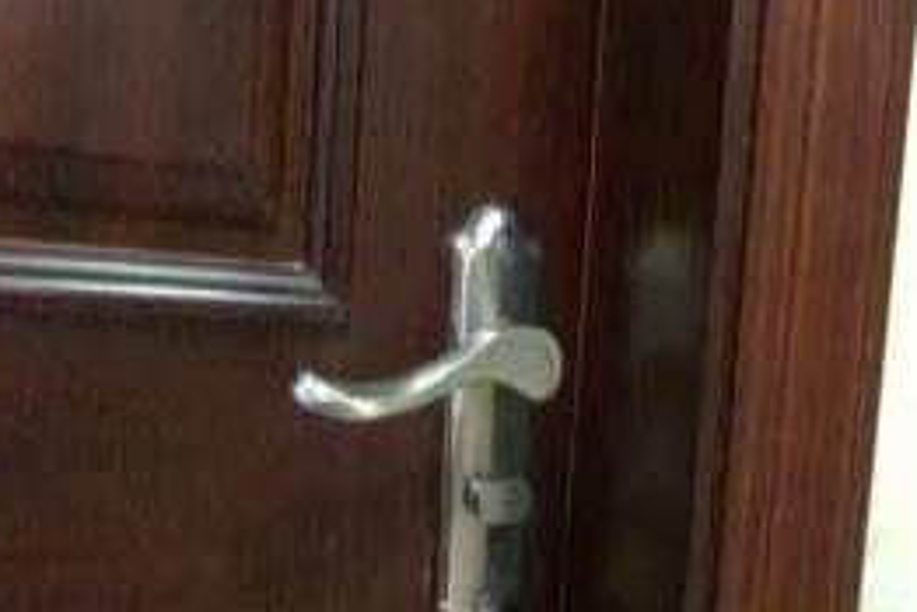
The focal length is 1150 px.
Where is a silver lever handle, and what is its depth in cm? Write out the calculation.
Pixel: (519, 361)
Edge pixels: (292, 391), (563, 358)
Apparent size = sqrt((563 - 292)^2 + (391 - 358)^2) = 273 px
Physical size: about 11.8 cm
Depth = focal length * physical size / apparent size = 1150 * 11.8 / 273 = 49.7 cm
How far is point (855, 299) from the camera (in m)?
0.462
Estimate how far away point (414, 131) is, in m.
0.502
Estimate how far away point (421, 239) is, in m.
0.510
